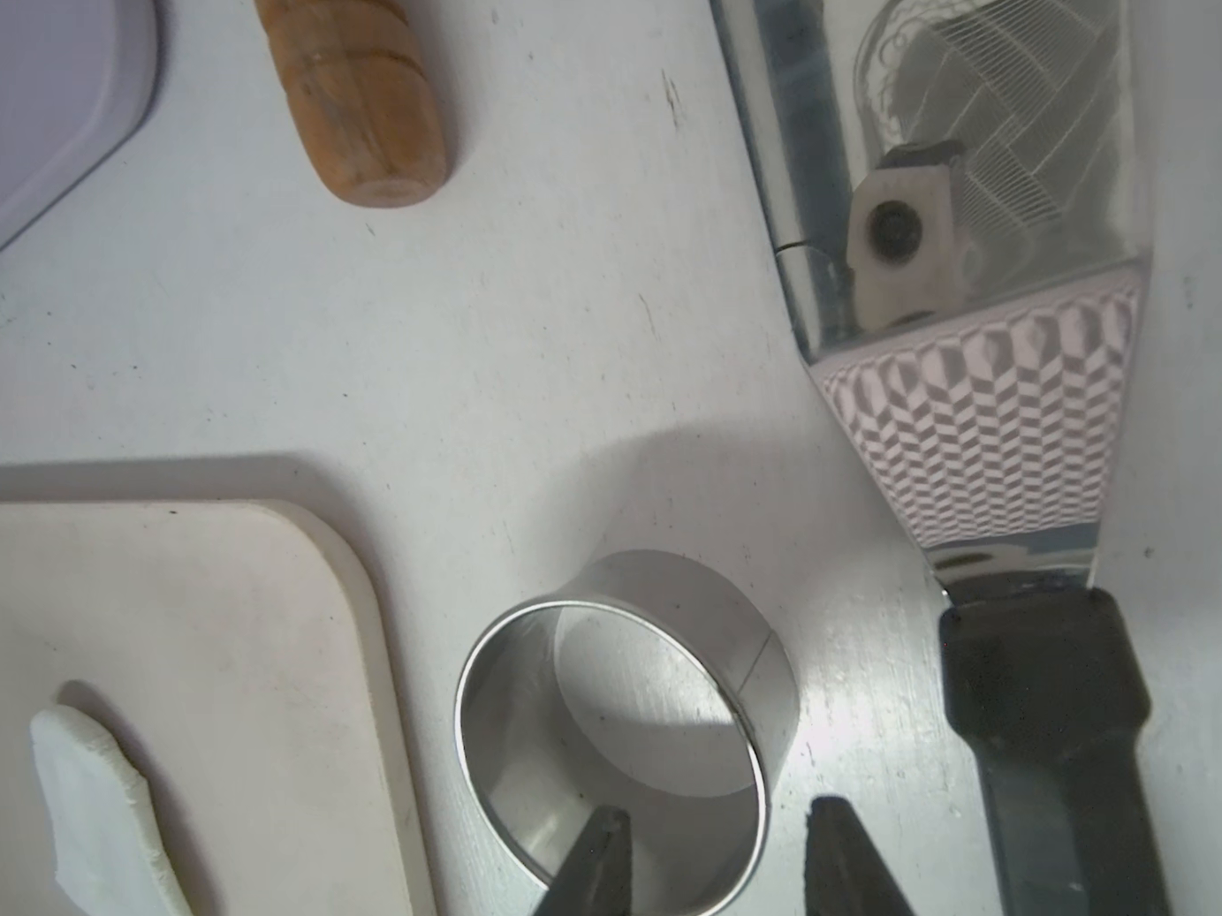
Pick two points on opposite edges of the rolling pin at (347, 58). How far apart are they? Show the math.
True size: about 2.7 cm
Edge pixels: (281, 80), (414, 38)
Apparent size = sqrt((414 - 281)^2 + (80 - 38)^2) = 139 px
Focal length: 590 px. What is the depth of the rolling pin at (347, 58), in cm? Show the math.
Distance = focal length * true size / apparent size = 590 * 2.7 / 139 = 11.5 cm
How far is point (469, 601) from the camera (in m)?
0.160
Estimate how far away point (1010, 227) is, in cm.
9.4
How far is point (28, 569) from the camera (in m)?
0.232
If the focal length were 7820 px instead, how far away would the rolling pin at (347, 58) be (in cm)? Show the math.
Distance = focal length * true size / apparent size = 7820 * 2.7 / 139 = 151.9 cm
